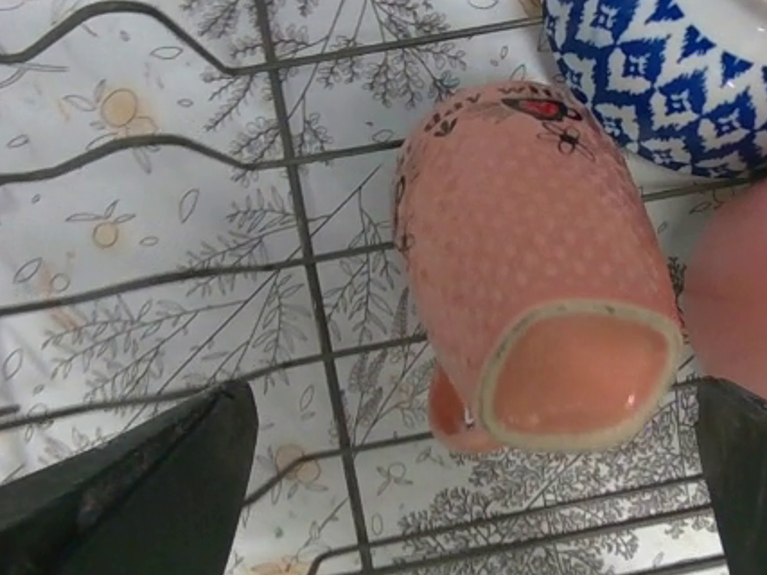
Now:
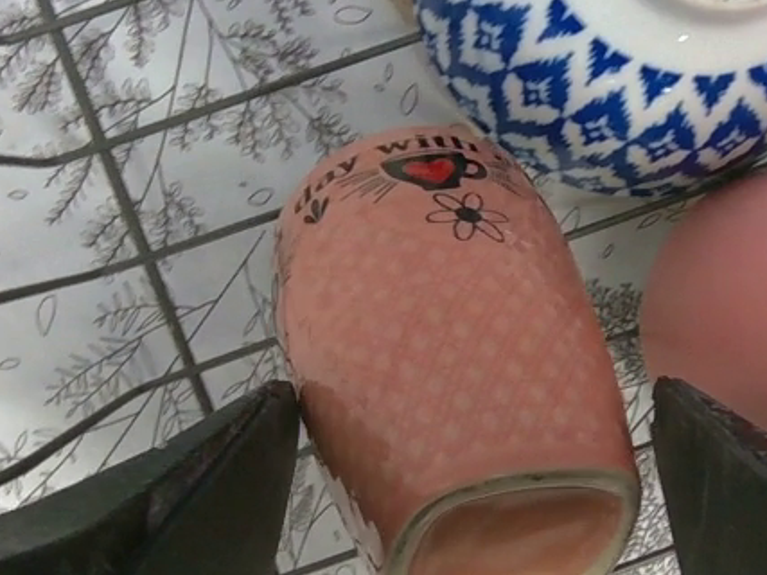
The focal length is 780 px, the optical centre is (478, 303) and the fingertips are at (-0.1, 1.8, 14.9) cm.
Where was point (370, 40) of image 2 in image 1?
[494, 23]
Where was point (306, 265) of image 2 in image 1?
[434, 164]
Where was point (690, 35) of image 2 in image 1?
[764, 30]
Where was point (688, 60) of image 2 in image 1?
[760, 52]
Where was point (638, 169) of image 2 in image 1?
[705, 143]
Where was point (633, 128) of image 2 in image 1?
[707, 103]
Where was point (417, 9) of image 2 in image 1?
out of view
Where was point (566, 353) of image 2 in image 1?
[629, 248]
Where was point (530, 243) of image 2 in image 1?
[622, 168]
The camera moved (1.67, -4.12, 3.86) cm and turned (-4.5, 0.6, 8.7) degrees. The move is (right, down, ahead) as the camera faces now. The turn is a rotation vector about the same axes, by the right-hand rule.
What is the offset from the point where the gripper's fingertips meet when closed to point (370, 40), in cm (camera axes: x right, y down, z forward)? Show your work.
In image 1: (494, 23)
Lens distortion: small
Without the rotation = (494, 23) rotated by (4.5, -0.6, -8.7) degrees = (438, -47)
Shift in y = -47 - 40 = -87 px
Pixels from centre = -47 - 303 = -350 px
Depth = (focal length * move down - pixels from centre * move ahead) / shift = (780 * (-4.12) - (-350) * 3.86) / (-87) = (-3213.6 - (-1351)) / (-87) = -1862.6 / (-87) = 21.4 cm
Right of the camera = (x - centre x) * depth / focal length = (370 - 478) * 21.4 / 780 = -3.0 cm
Down from the camera = (y - centre y) * depth / focal length = (40 - 303) * 21.4 / 780 = -7.2 cm
From the fingertips = (right, down, depth) - fingertips = (-3.0, -7.2, 21.4) - (-0.1, 1.8, 14.9) = (-2.9, -9.0, 6.5) cm
Would the fingertips close on that exact spot? no
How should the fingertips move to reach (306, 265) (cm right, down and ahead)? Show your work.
In image 1: (434, 164)
Lens distortion: small
Without the rotation = (434, 164) rotated by (4.5, -0.6, -8.7) degrees = (399, 109)
Shift in y = 109 - 265 = -156 px
Pixels from centre = 109 - 303 = -194 px
Depth = (focal length * move down - pixels from centre * move ahead) / shift = (780 * (-4.12) - (-194) * 3.86) / (-156) = (-3213.6 - (-748.84)) / (-156) = -2464.76 / (-156) = 15.8 cm
Right of the camera = (x - centre x) * depth / focal length = (306 - 478) * 15.8 / 780 = -3.5 cm
Down from the camera = (y - centre y) * depth / focal length = (265 - 303) * 15.8 / 780 = -0.8 cm
From the fingertips = (right, down, depth) - fingertips = (-3.5, -0.8, 15.8) - (-0.1, 1.8, 14.9) = (-3.4, -2.6, 0.9) cm
Would the fingertips close on that exact spot? no
